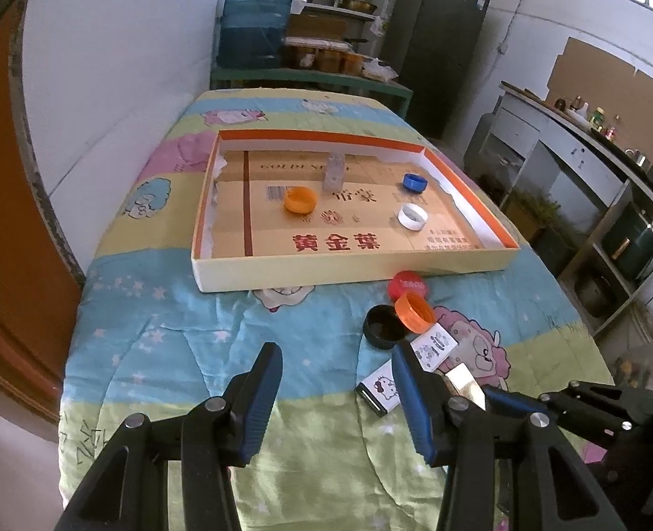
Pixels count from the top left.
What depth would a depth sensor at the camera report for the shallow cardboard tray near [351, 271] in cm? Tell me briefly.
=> Looks like 20.5 cm.
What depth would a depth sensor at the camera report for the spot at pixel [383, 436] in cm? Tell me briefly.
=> Looks like 14.0 cm.
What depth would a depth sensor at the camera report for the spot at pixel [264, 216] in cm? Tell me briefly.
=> Looks like 24.8 cm.
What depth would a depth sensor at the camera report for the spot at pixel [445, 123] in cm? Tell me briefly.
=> Looks like 212.0 cm.
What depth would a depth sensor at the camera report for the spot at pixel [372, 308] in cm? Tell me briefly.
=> Looks like 20.3 cm.
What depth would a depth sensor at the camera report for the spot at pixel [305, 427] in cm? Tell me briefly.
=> Looks like 13.8 cm.
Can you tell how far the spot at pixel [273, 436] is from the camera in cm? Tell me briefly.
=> Estimated at 13.1 cm.
